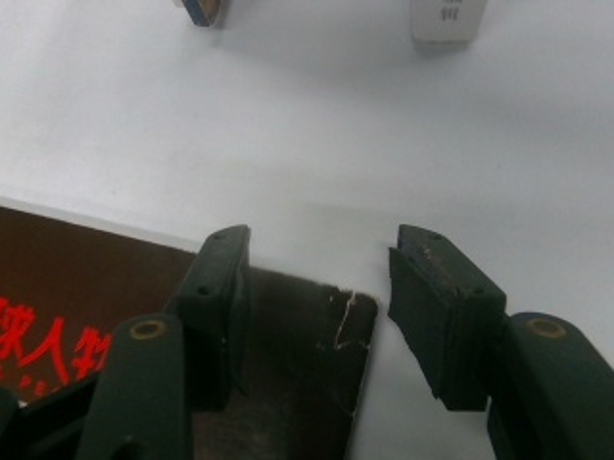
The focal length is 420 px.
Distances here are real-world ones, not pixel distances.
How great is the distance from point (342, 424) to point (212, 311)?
0.06m

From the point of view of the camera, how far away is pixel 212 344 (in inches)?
2.77

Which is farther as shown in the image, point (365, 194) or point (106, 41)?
point (106, 41)

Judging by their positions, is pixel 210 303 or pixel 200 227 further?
pixel 200 227

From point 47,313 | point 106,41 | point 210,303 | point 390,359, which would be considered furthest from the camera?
point 106,41

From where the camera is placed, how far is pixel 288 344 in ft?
0.34

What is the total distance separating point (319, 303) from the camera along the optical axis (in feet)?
0.38

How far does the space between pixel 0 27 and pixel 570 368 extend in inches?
8.93

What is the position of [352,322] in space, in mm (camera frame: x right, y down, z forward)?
(12, 24, 110)

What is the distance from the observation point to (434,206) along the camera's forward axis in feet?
0.38

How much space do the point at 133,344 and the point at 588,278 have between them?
0.337ft

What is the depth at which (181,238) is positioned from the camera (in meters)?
0.12

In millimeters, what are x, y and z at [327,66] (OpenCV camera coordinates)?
(6, -52, 132)

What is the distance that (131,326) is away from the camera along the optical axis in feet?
0.22

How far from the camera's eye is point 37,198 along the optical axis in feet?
0.47

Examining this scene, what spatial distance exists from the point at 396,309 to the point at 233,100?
8.6 centimetres

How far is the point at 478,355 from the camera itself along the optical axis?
0.07m

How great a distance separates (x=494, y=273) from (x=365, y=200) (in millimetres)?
38

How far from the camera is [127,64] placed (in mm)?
150

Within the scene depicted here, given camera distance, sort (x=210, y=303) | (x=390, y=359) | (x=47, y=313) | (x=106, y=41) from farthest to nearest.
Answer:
1. (x=106, y=41)
2. (x=47, y=313)
3. (x=390, y=359)
4. (x=210, y=303)

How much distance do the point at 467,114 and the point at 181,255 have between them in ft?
0.29

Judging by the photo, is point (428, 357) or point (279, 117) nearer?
point (428, 357)

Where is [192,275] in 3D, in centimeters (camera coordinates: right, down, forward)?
(-2.1, 0.8, 7.7)
